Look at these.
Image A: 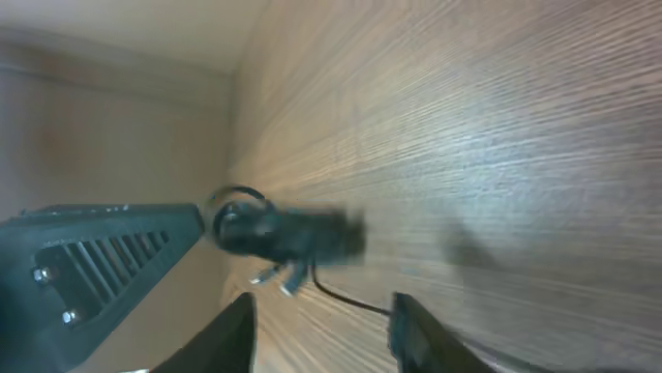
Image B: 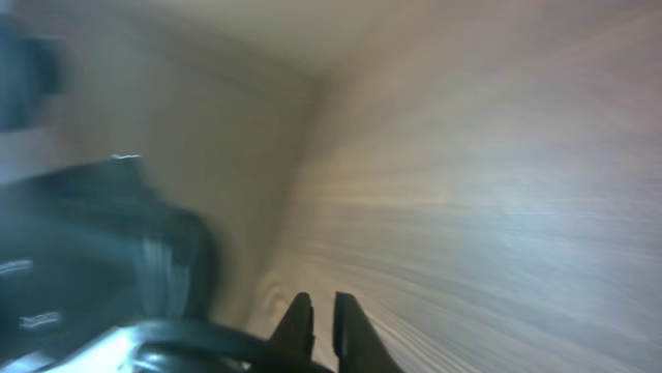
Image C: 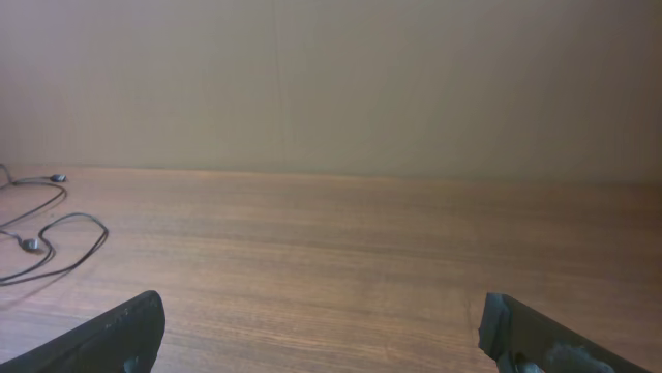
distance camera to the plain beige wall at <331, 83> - 588 mm
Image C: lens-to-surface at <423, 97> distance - 570 mm
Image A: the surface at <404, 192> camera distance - 273 mm
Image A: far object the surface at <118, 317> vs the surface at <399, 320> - The surface at <118, 317>
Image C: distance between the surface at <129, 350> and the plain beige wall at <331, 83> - 557 mm
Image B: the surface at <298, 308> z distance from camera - 80 mm
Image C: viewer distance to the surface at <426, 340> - 301 mm
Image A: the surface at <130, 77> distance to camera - 845 mm
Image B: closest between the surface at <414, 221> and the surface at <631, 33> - The surface at <631, 33>
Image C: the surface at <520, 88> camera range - 536 mm
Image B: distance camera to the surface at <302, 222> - 743 mm
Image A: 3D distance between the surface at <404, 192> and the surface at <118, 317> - 207 mm
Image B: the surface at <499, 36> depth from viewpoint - 357 mm
